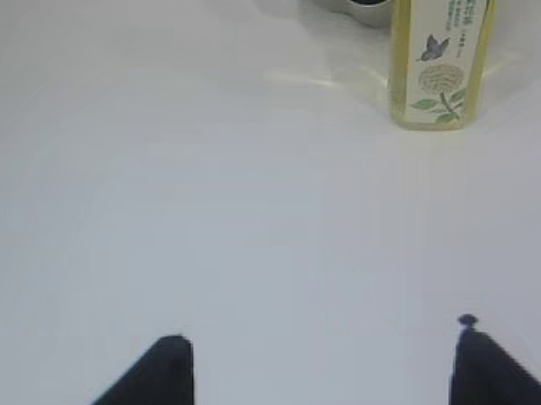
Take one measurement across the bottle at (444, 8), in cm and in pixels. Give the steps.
True span ~ 6.2 cm
Edges: (392, 3), (495, 13)
Span in the image = sqrt((495 - 392)**2 + (13 - 3)**2) = 103 px
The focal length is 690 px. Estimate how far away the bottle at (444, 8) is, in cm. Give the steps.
Depth = focal length * true span / span in the image = 690 * 6.2 / 103 = 41.5 cm
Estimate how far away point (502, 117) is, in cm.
49.1
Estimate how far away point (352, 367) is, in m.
0.38
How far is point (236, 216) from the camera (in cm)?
44.6
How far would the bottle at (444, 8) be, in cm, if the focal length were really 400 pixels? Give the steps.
Depth = focal length * true span / span in the image = 400 * 6.2 / 103 = 24.1 cm
